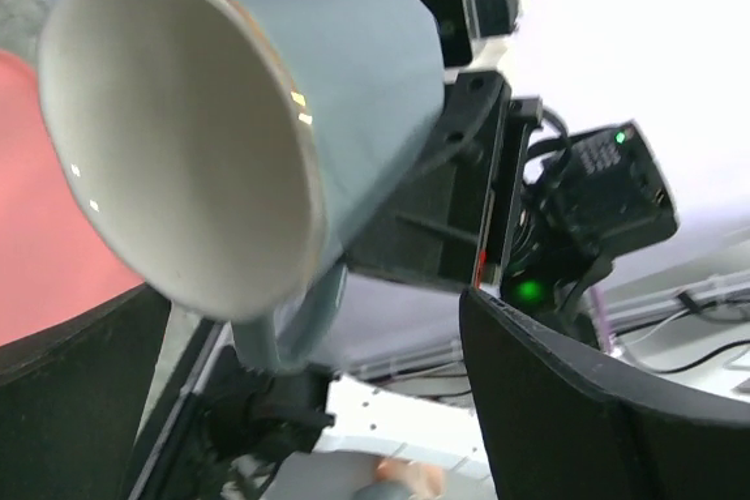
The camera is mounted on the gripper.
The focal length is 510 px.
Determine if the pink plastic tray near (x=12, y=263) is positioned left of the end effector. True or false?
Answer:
true
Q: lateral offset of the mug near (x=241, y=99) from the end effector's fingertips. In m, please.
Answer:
left: 0.011
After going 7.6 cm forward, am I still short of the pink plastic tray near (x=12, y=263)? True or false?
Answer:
true
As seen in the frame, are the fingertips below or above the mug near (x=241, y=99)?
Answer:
below
